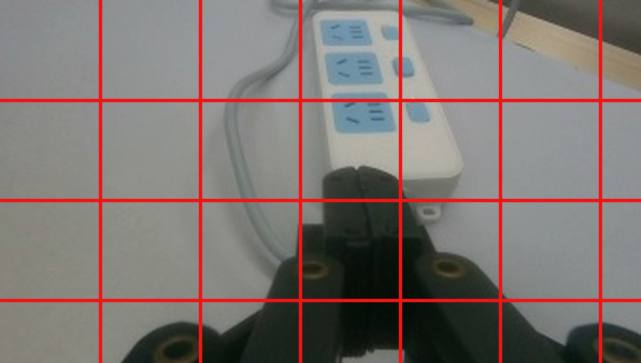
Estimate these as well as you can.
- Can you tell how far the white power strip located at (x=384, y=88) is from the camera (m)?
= 0.25
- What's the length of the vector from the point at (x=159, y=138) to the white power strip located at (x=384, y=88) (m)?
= 0.15
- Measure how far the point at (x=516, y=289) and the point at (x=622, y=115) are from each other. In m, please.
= 0.18
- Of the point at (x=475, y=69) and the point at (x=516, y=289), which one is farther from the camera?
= point at (x=475, y=69)
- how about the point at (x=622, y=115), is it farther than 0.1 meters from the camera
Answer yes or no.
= Yes
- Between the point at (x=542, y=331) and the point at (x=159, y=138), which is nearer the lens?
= point at (x=542, y=331)
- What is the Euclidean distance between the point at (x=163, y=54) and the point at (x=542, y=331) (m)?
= 0.31
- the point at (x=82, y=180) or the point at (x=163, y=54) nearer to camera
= point at (x=82, y=180)
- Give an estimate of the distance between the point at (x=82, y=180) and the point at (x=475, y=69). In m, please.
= 0.28
